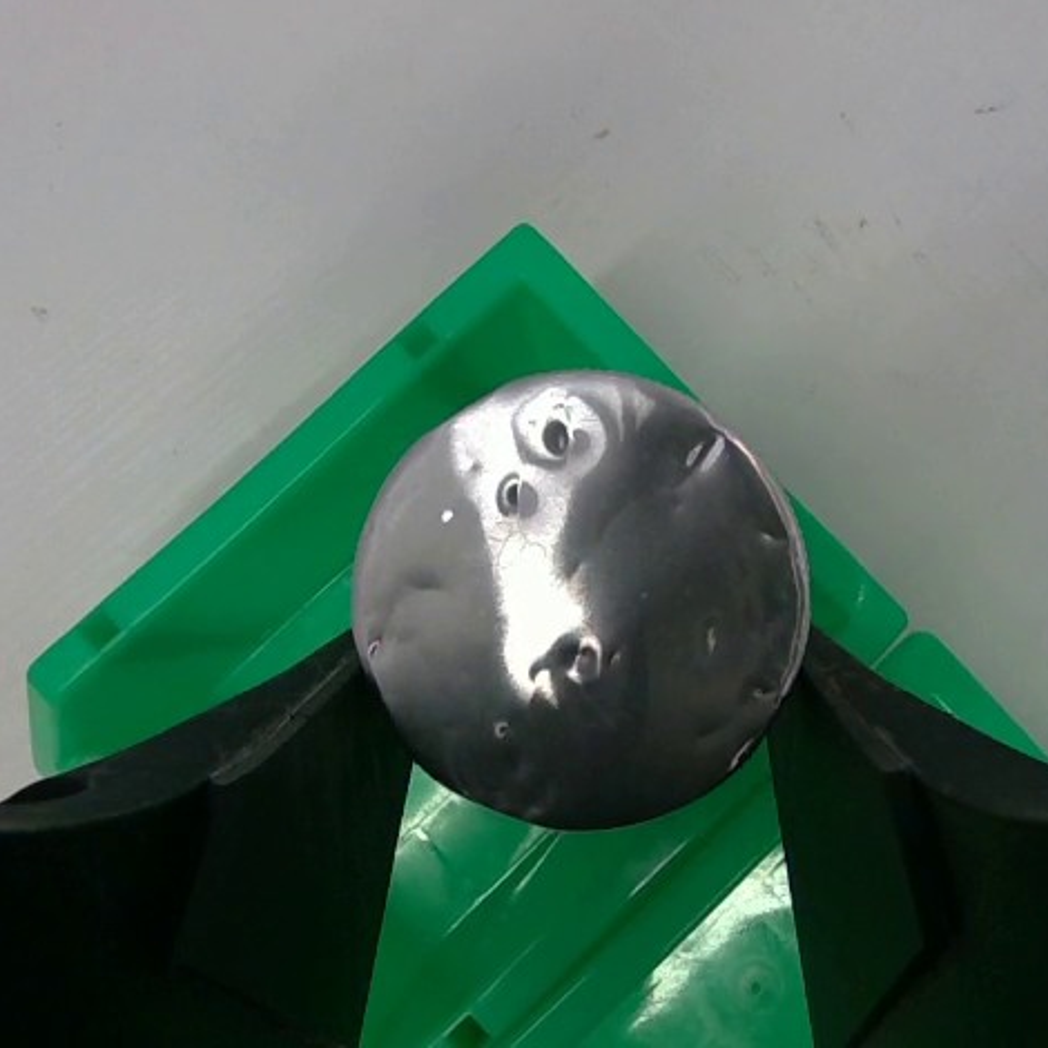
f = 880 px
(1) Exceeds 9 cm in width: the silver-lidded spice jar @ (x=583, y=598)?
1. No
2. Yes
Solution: 1.
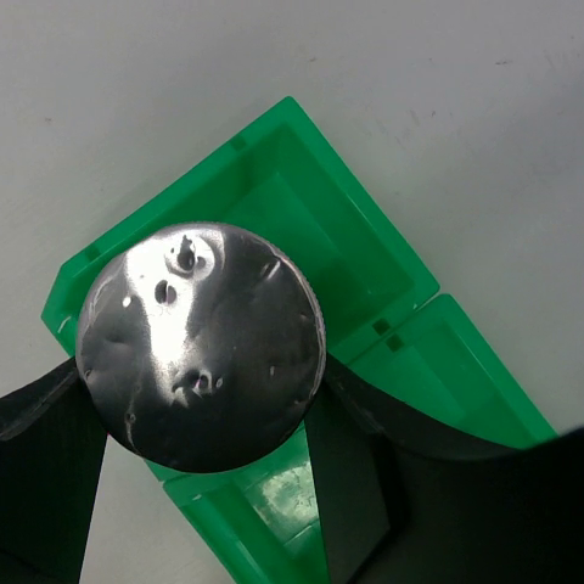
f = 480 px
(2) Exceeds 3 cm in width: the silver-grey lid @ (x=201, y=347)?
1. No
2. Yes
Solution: 2.
